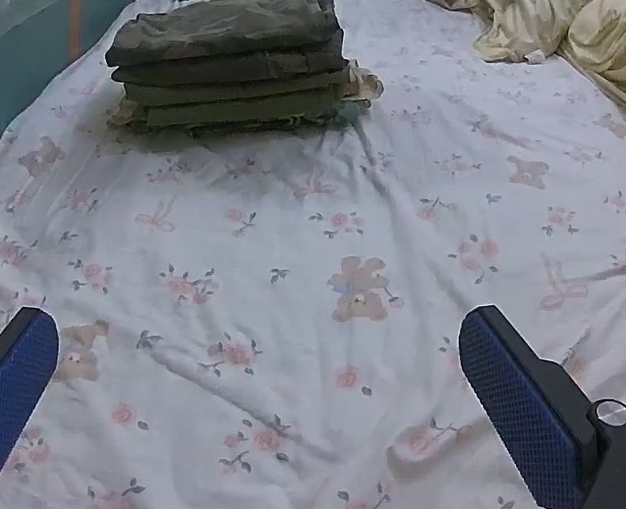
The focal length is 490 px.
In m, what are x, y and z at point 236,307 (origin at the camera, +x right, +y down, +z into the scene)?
(-0.061, 0.043, 0.391)

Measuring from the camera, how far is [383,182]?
51.4 cm

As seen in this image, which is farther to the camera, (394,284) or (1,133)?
(1,133)

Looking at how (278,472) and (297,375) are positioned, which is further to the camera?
(297,375)

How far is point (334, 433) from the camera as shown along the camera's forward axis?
306mm

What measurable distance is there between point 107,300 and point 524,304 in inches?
13.63

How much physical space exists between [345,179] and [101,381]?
12.84 inches

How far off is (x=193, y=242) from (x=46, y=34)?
0.541 metres

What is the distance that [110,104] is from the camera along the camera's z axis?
0.650 meters

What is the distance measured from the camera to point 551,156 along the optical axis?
0.532 meters

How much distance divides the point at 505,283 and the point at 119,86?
2.089 ft

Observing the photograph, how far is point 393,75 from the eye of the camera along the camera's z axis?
2.277ft

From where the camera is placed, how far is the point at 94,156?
21.98 inches

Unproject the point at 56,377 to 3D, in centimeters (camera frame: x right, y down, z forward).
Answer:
(-18.8, 10.0, 32.4)

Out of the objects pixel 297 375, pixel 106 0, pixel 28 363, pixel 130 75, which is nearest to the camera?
pixel 28 363

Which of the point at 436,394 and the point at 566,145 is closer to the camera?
the point at 436,394

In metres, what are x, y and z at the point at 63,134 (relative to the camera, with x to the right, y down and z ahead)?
(-0.333, -0.153, 0.577)

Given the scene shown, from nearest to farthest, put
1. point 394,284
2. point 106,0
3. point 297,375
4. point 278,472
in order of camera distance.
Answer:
1. point 278,472
2. point 297,375
3. point 394,284
4. point 106,0

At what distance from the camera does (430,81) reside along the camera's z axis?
0.676m

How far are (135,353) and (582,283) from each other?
371 millimetres

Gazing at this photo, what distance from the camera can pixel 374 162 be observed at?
54.3cm

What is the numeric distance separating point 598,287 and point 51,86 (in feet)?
2.594

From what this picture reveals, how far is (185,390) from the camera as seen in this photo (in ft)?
1.079
